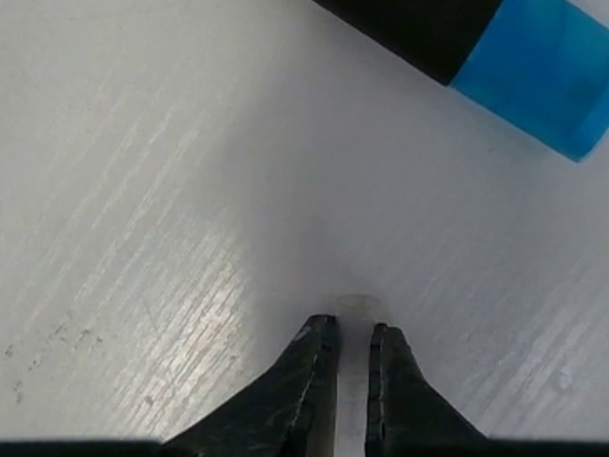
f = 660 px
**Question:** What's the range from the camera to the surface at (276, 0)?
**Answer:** around 139 mm

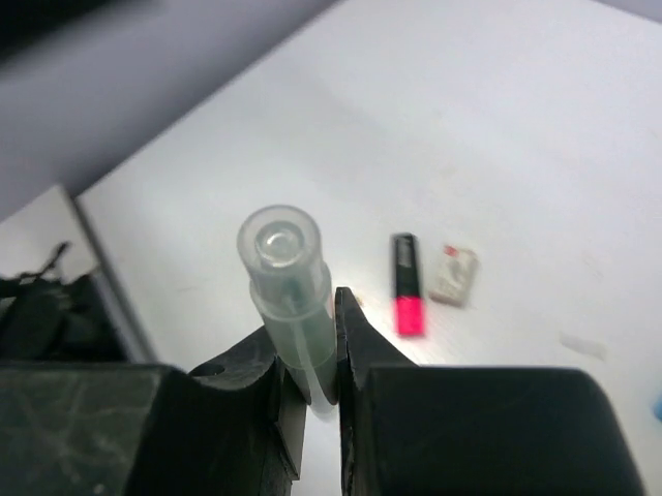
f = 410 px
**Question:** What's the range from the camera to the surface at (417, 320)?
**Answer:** around 376 mm

